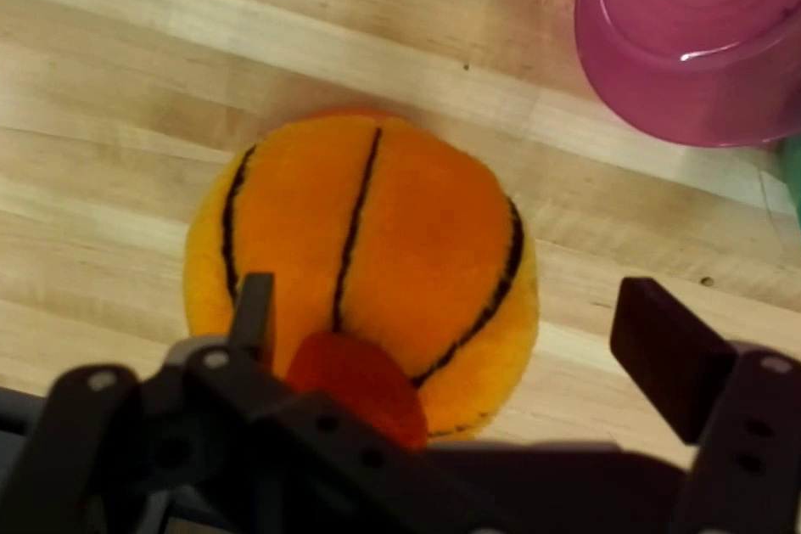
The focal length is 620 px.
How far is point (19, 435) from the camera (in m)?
2.286
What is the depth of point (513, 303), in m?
0.192
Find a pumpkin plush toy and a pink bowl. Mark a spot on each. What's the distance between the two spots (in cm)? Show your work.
Pumpkin plush toy: at (352, 207), depth ≈ 19.4 cm
Pink bowl: at (725, 8), depth ≈ 24.4 cm
Gap across the image ≈ 16.8 cm
Depth gap = 24.4 - 19.4 = 5.0 cm
Total distance = sqrt(gap across the image^2 + depth gap^2) = sqrt(16.8^2 + 5.0^2) = 17.5 cm
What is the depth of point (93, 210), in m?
0.349
